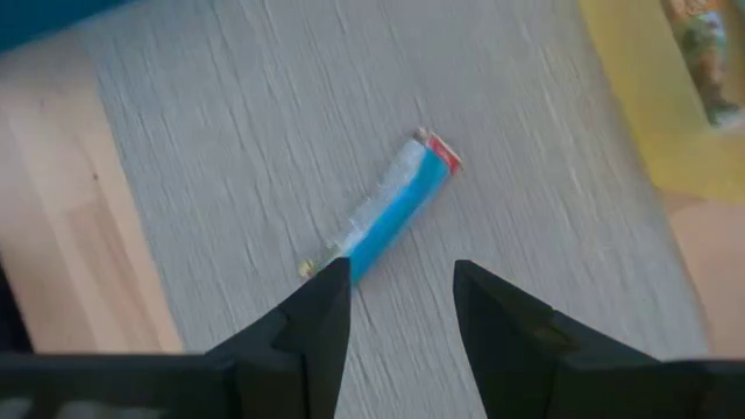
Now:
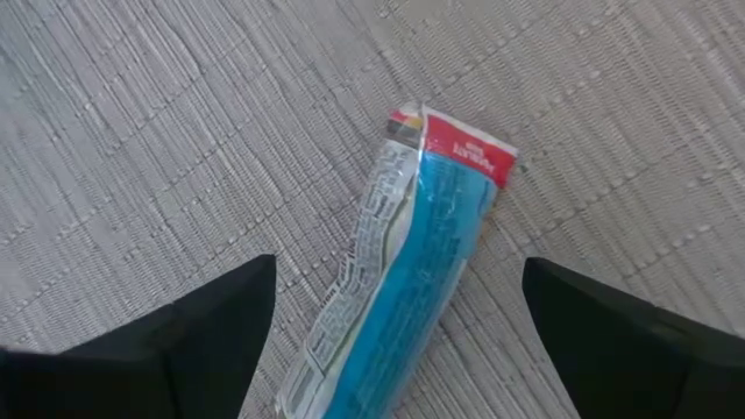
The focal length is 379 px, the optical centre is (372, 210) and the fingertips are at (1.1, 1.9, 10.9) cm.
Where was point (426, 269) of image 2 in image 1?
[415, 194]
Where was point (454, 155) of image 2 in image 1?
[438, 154]
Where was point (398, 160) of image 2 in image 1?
[416, 148]
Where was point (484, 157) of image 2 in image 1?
[448, 158]
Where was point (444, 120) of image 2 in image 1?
[437, 138]
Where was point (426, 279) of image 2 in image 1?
[414, 197]
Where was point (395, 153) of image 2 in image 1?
[415, 145]
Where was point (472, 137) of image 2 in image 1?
[446, 149]
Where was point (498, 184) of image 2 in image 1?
[451, 171]
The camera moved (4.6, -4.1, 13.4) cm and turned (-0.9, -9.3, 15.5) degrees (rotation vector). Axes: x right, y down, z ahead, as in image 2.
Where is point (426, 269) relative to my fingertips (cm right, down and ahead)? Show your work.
Same point in image 1: (415, 194)
Lens distortion: small
Without the rotation = (415, 194) rotated by (0.9, 9.3, -15.5) degrees = (471, 168)
Parallax in y = 168 - 269 = -101 px
Pixels from centre = 168 - 210 = -42 px
Depth = (focal length * move down - pixels from centre * move ahead) / parallax = (379 * (-4.1) - (-42) * 13.4) / (-101) = (-1553.9 - (-562.8)) / (-101) = -991.1 / (-101) = 9.8 cm
Right of the camera = (x - centre x) * depth / focal length = (426 - 372) * 9.8 / 379 = 1.4 cm
Down from the camera = (y - centre y) * depth / focal length = (269 - 210) * 9.8 / 379 = 1.5 cm
Offset = (right, down, depth) - fingertips = (1.4, 1.5, 9.8) - (1.1, 1.9, 10.9) = (0.3, -0.4, -1.1) cm
Between the fingers? yes
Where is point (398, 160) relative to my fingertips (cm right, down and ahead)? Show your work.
Same point in image 1: (416, 148)
Lens distortion: small
Without the rotation = (416, 148) rotated by (0.9, 9.3, -15.5) degrees = (460, 122)
Parallax in x = 460 - 398 = 62 px
Pixels from centre = 460 - 372 = 88 px
Depth = (focal length * move right - pixels from centre * move ahead) / parallax = (379 * 4.6 - 88 * 13.4) / 62 = (1743.4 - 1179.2) / 62 = 564.2 / 62 = 9.1 cm
Right of the camera = (x - centre x) * depth / focal length = (398 - 372) * 9.1 / 379 = 0.6 cm
Down from the camera = (y - centre y) * depth / focal length = (160 - 210) * 9.1 / 379 = -1.2 cm
Offset = (right, down, depth) - fingertips = (0.6, -1.2, 9.1) - (1.1, 1.9, 10.9) = (-0.5, -3.1, -1.8) cm
Between the fingers? no
